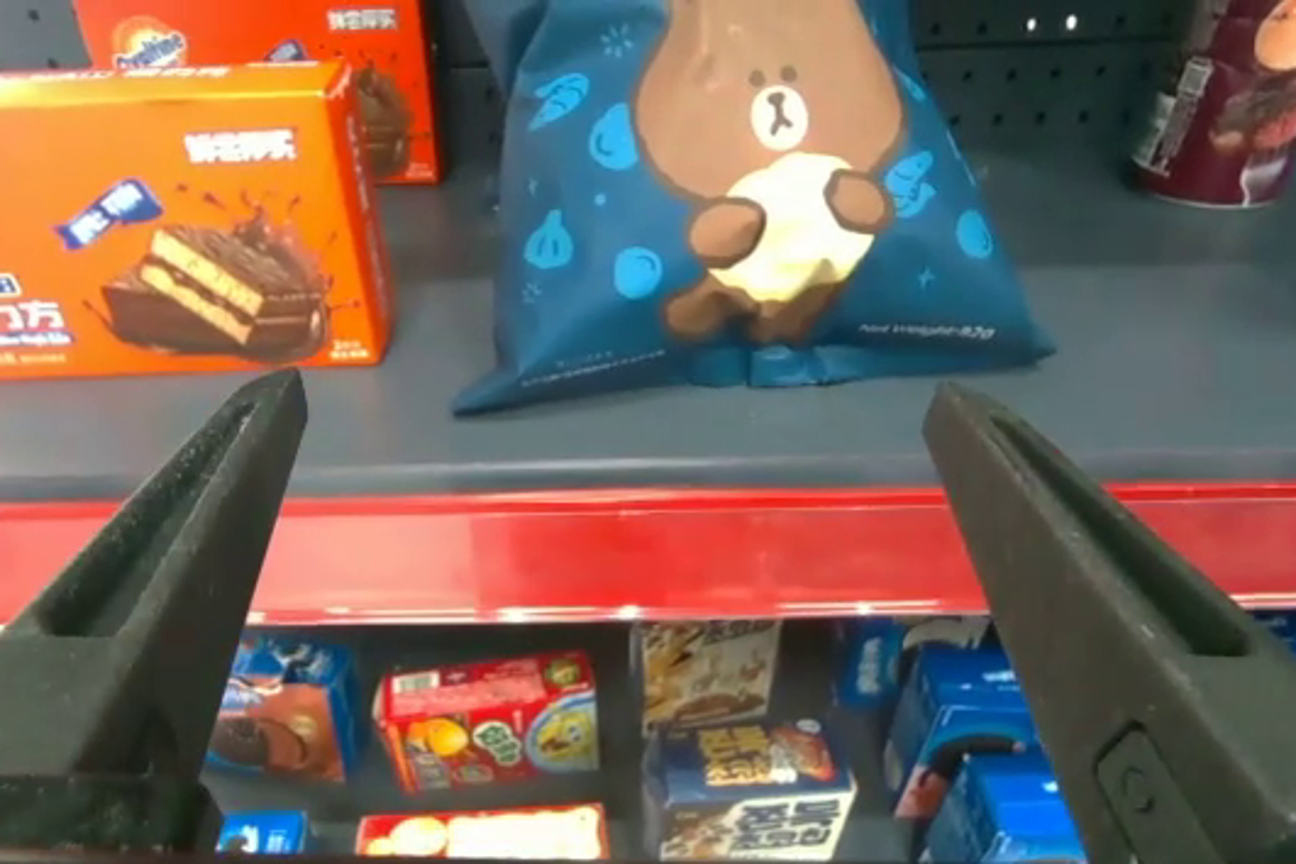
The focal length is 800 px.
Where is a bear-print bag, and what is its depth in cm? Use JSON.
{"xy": [750, 240], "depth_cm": 24.1}
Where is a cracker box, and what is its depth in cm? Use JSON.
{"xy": [103, 220], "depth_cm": 25.7}
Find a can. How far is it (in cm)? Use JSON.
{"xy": [1248, 93], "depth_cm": 36.9}
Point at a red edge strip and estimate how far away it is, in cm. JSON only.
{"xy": [547, 557], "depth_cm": 24.6}
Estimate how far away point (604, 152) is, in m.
0.246
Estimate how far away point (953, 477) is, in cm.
11.4
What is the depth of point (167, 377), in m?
0.290
